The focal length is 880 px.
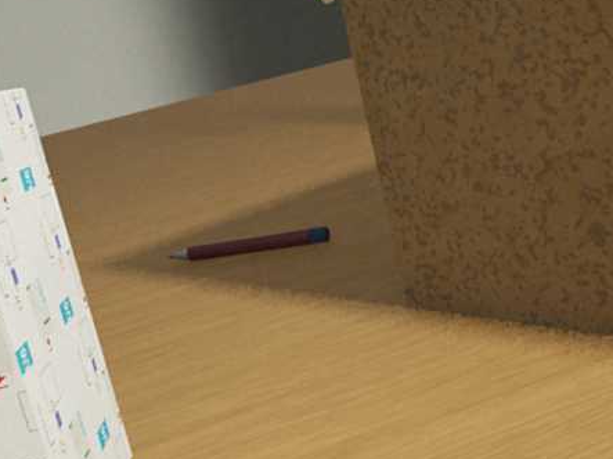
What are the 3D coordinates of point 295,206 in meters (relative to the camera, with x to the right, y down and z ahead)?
(-0.011, -0.023, 0.868)

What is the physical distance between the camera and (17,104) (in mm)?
332

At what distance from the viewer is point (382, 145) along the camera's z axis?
463mm

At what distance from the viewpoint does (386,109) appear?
45.2cm

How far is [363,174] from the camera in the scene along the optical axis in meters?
0.96

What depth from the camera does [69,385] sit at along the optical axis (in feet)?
1.05

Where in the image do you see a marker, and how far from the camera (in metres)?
[255,244], 0.702 metres

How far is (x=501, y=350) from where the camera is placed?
0.40 metres

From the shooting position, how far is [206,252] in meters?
0.72

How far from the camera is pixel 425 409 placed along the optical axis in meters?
0.36
